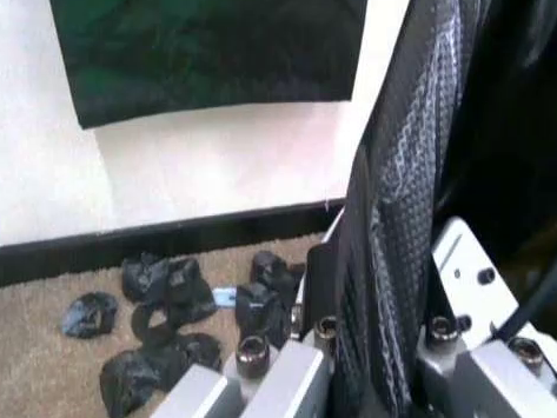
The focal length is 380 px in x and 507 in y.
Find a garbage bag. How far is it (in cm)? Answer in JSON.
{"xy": [164, 33], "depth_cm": 35.1}
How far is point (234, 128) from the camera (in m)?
0.480
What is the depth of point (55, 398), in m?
0.436
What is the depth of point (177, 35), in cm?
35.7
